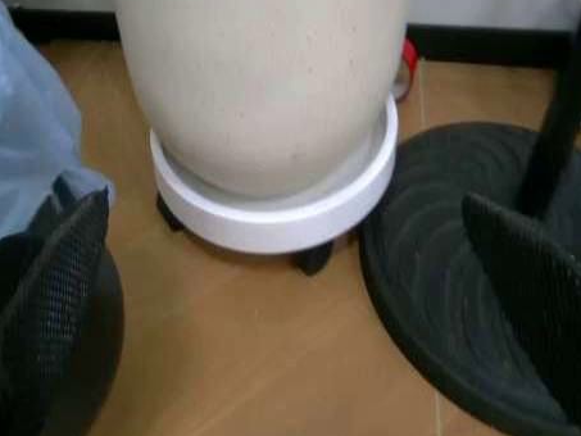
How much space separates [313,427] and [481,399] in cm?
18.5

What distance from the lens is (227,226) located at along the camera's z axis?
54.0 centimetres

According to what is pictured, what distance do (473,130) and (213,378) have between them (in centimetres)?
50.2

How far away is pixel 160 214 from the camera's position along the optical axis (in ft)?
2.229

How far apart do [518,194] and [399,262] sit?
165 mm

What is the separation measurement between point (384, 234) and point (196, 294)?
0.271 metres

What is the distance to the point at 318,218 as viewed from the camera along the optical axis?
545 millimetres

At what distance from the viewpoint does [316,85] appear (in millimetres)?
434

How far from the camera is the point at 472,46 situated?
88.3 cm

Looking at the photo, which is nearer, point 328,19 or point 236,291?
point 328,19

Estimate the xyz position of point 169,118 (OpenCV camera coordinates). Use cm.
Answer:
(-14.2, -8.8, 47.3)

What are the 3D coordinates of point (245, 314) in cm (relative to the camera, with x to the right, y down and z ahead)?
(-6.3, 10.0, 57.5)

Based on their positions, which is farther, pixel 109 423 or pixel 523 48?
pixel 523 48

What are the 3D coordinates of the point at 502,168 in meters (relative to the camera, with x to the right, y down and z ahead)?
(0.303, -0.054, 0.636)

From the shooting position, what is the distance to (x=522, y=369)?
0.483m

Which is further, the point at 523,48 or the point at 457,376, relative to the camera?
the point at 523,48

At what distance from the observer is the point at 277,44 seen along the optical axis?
1.305 feet

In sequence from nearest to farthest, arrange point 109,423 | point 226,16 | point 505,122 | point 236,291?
point 226,16
point 109,423
point 236,291
point 505,122

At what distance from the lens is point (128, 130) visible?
81.3 cm

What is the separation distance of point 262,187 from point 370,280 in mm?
183

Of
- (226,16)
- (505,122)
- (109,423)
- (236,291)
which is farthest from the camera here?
(505,122)

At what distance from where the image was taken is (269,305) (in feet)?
1.917

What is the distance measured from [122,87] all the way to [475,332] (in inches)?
30.55
